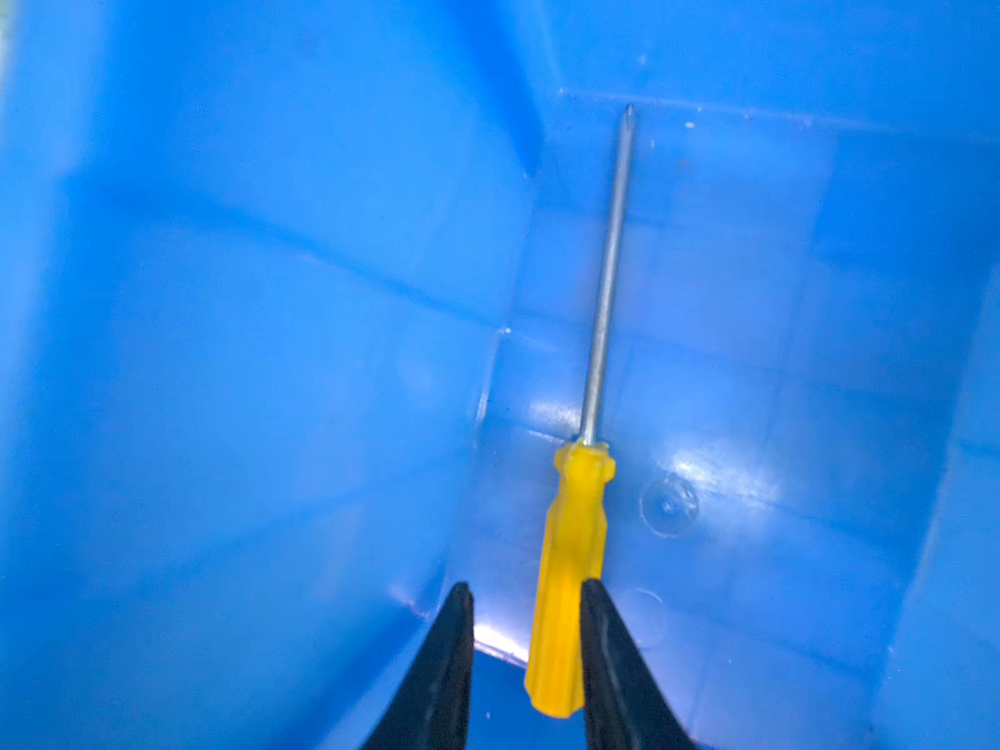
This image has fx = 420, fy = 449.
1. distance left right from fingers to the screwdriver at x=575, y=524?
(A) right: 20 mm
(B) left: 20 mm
(A) right: 20 mm
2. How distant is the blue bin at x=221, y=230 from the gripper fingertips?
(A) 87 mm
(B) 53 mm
(A) 87 mm
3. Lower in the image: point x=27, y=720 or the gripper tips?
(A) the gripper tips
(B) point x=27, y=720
(B) point x=27, y=720
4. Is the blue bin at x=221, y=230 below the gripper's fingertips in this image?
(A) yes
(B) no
(B) no
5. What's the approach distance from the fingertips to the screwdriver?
23 mm
